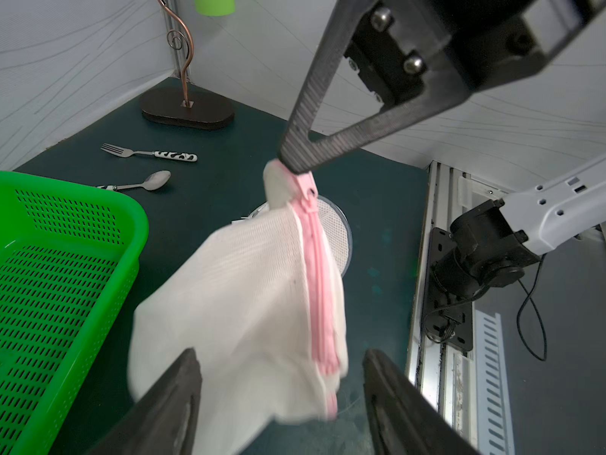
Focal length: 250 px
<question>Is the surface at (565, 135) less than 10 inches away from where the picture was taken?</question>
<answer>No</answer>
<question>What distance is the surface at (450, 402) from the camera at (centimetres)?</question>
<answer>34.9 centimetres</answer>
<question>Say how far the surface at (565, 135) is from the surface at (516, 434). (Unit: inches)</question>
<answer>19.6 inches</answer>
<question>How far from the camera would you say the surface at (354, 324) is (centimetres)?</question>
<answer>38.0 centimetres</answer>
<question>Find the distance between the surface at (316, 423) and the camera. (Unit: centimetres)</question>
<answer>30.6 centimetres</answer>
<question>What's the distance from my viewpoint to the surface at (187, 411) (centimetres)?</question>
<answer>8.5 centimetres</answer>
